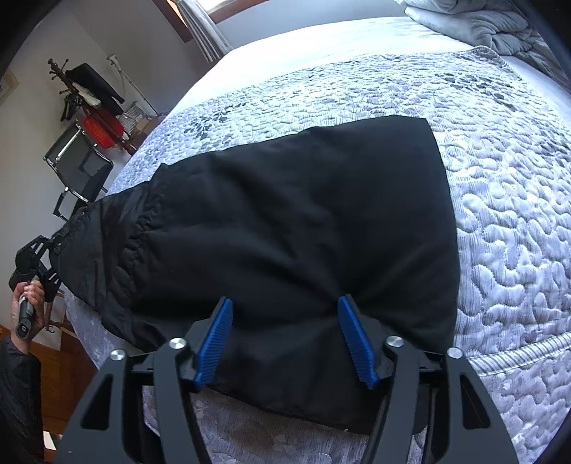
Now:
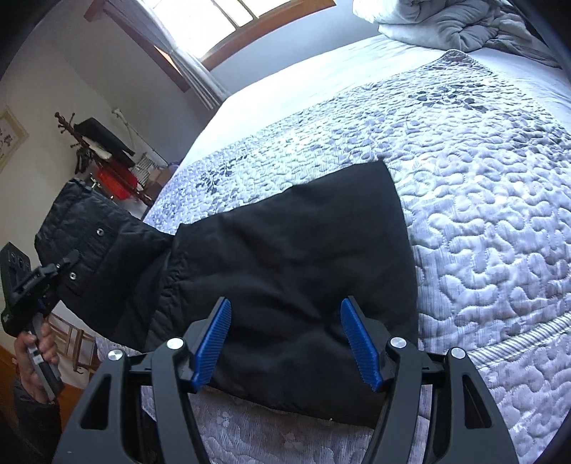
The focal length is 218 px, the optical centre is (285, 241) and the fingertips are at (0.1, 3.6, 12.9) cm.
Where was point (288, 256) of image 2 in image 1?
[300, 212]
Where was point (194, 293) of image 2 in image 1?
[168, 249]
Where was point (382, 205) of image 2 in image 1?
[424, 168]
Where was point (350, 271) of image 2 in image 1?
[381, 243]
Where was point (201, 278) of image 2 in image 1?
[178, 230]
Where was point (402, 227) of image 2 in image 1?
[447, 199]
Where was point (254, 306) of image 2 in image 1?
[250, 273]
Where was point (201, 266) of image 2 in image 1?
[179, 213]
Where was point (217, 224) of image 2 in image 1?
[206, 164]
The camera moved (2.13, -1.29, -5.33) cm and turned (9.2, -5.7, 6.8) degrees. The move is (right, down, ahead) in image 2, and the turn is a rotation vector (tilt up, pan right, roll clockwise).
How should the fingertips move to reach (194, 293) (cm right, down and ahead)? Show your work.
In image 1: (168, 249)
Lens distortion: too large to triangulate
Depth by eye ≈ 20.6 cm
Right of the camera ≈ -9.3 cm
Down from the camera ≈ 5.4 cm
Offset = (right, down, depth) − fingertips = (-9.3, 5.4, 20.6) − (0.1, 3.6, 12.9) = (-9.4, 1.8, 7.7) cm
Would closing now pinch that exact spot? no
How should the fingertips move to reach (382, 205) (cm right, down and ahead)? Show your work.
In image 1: (424, 168)
Lens distortion: too large to triangulate
Depth by eye ≈ 16.6 cm
Right of the camera ≈ 8.0 cm
Down from the camera ≈ -3.0 cm
Offset = (right, down, depth) − fingertips = (8.0, -3.0, 16.6) − (0.1, 3.6, 12.9) = (7.9, -6.6, 3.7) cm
Would closing now pinch that exact spot? no
